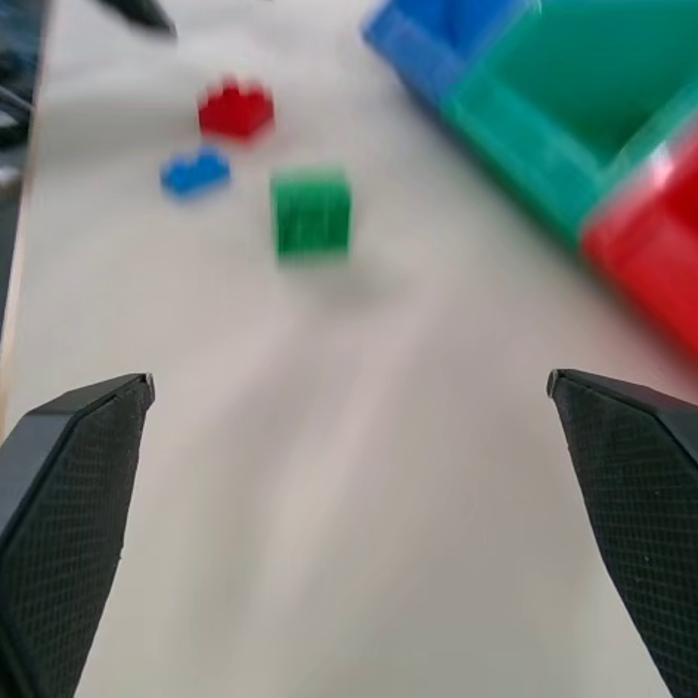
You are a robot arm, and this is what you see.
Input: Measured side to side, is the red block near (x=235, y=111) larger than 1 inch?
Output: yes
Input: is the green block near (x=310, y=199) thinner than 2.1 inches across
Output: yes
